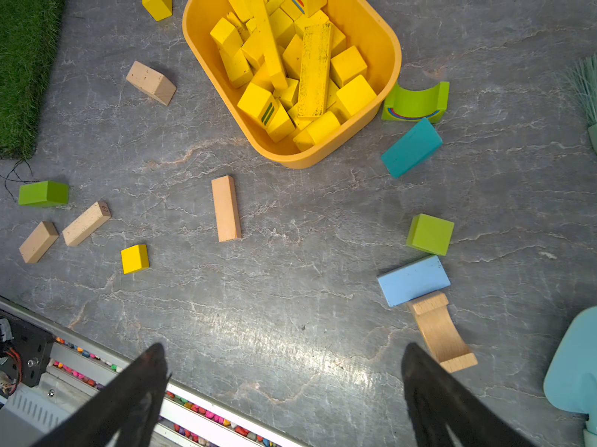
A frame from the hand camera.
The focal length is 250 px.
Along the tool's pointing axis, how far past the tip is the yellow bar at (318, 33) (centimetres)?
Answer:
27.2 centimetres
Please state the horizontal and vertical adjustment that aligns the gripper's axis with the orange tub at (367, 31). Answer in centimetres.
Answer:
8.5 centimetres right, 13.1 centimetres up
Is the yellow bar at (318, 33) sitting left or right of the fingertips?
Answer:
right
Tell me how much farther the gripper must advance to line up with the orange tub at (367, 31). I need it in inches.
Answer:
9.7 inches
